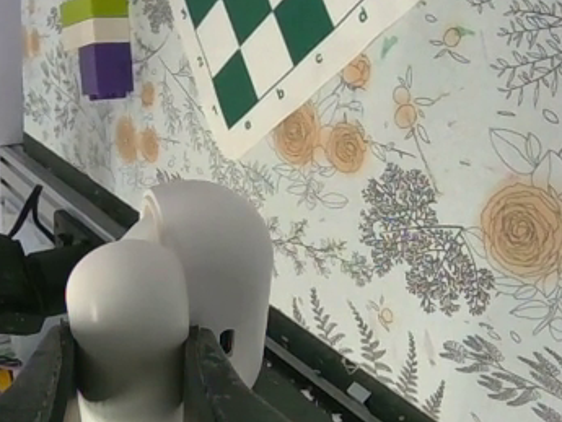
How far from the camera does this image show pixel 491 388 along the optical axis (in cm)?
33.8

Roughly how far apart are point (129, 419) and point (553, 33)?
23.4 cm

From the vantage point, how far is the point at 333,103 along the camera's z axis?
1.287 feet

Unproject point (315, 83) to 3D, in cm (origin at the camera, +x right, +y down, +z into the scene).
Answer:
(1.6, -6.9, 39.9)

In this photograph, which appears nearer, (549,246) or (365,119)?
(549,246)

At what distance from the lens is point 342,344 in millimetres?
411

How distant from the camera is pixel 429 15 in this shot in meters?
0.339

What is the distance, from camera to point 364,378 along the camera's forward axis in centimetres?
40.2

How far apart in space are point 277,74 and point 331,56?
45 mm

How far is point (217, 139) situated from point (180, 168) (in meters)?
0.059

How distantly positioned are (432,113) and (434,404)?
0.465 feet

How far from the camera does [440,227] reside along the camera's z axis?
0.349 m

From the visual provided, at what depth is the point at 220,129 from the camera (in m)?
0.473

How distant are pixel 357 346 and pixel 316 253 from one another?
0.187 ft

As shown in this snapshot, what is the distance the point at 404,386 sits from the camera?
0.378 meters

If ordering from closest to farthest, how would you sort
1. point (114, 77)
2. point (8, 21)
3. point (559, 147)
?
1. point (559, 147)
2. point (114, 77)
3. point (8, 21)

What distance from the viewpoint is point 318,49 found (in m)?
0.394

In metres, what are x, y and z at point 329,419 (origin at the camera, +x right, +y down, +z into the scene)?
(0.006, 0.027, 0.093)

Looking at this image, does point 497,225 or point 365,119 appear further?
point 365,119

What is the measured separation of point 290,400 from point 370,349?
0.285m

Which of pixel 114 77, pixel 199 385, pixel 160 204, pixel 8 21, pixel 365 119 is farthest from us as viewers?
pixel 8 21

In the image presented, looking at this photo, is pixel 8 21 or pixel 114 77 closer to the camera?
pixel 114 77

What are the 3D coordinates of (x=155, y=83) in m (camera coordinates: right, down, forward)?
(-0.096, -0.096, 0.532)
